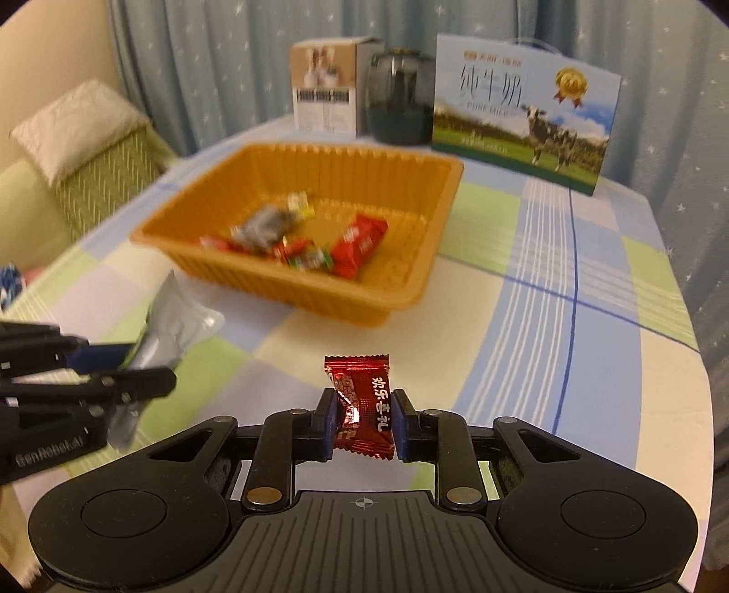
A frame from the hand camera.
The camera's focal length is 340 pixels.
If you stretched a string from the red candy located at [361, 405] straight to the orange tray located at [428, 255], how long would it be in meters? 0.115 metres
What's the distance to the red candy located at [361, 405] from the camera position in meters? 0.141 metres
Which is further off, pixel [371, 374] or the orange tray located at [428, 255]? The orange tray located at [428, 255]
distance pixel [133, 265] and pixel [371, 374]
[meters] 0.336 metres
please estimate depth for pixel [350, 323]
[meters] 0.262 metres
camera to pixel [133, 265] distance pls
[meters] 0.329 metres
